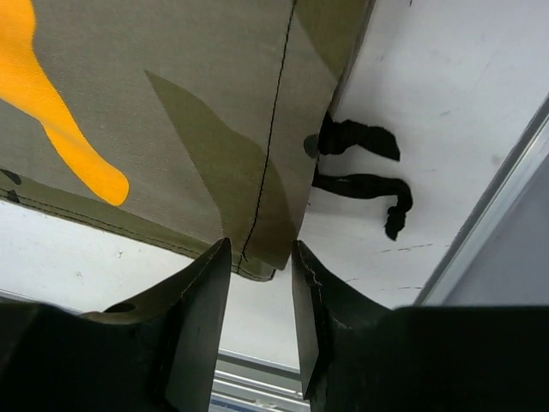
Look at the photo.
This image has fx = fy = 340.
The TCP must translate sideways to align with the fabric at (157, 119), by 5 centimeters to the left.
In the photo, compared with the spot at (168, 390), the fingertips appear higher.
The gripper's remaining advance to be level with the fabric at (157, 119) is 4 centimeters.
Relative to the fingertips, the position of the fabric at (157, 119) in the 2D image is higher.
